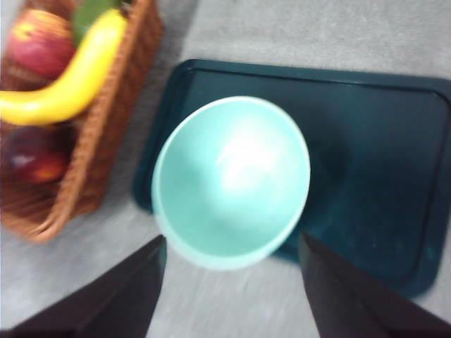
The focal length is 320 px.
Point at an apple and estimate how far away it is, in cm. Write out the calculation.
Position in the image: (41, 44)
Endpoints: (26, 69), (58, 15)
Size in pixels = sqrt((58 - 26)^2 + (69 - 15)^2) = 63 px
Actual size: about 6.8 cm
Distance = focal length * actual size / size in pixels = 320 * 6.8 / 63 = 34.5 cm
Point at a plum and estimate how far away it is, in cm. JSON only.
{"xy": [32, 155], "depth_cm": 30.8}
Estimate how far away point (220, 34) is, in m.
0.334
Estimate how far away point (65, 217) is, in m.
0.278
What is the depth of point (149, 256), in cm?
10.2
